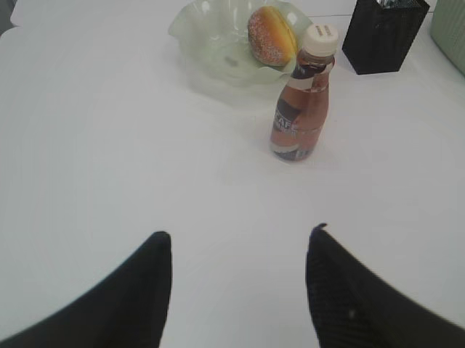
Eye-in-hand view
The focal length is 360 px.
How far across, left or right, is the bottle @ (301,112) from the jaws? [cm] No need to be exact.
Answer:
7 to the right
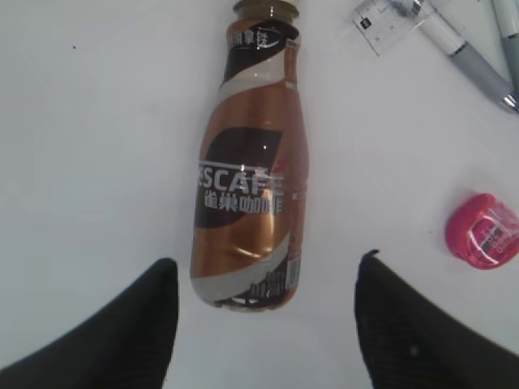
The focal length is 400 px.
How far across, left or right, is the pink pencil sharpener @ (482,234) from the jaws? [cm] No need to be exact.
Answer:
13 to the right
